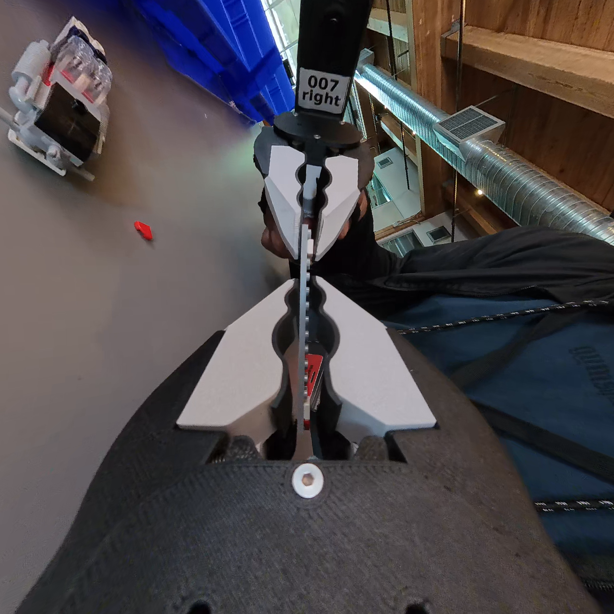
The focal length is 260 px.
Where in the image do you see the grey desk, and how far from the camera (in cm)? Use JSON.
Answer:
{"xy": [99, 315], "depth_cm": 10.5}

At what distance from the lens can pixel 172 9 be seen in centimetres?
22.5

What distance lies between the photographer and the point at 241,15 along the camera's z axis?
369 millimetres

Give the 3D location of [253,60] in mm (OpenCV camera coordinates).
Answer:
(-82, -377, 394)

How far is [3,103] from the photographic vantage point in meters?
0.100

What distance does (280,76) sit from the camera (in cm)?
55.9

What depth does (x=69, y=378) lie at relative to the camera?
0.088 metres

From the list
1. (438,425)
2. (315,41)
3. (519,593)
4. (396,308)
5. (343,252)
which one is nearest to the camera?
(519,593)

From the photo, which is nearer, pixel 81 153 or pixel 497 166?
pixel 81 153

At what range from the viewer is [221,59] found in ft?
1.101

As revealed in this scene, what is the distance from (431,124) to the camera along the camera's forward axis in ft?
11.898

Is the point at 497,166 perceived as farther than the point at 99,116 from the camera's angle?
Yes

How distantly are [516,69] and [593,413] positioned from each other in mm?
4061

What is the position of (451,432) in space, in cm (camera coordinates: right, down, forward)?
(3.5, 3.0, 6.2)

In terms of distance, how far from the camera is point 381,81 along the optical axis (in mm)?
4667

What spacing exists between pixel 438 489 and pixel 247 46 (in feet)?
1.820

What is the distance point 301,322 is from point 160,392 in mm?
77

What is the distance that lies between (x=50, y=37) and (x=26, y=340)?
0.530ft
